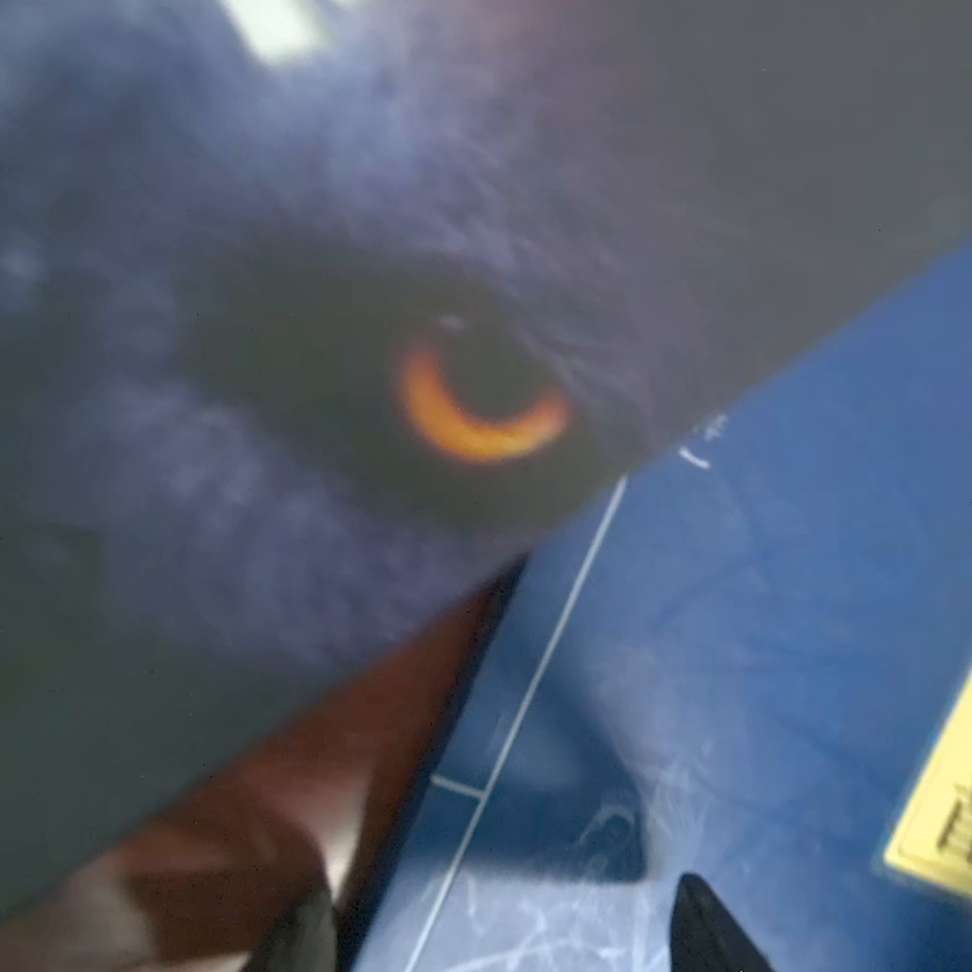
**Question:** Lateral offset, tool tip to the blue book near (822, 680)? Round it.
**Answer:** Right by 5 centimetres

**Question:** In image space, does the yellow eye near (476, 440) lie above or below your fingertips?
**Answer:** Above

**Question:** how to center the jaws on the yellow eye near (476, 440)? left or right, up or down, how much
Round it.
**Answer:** Left by 0 centimetres, then up by 7 centimetres

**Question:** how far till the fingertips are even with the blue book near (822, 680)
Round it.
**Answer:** About 2 centimetres

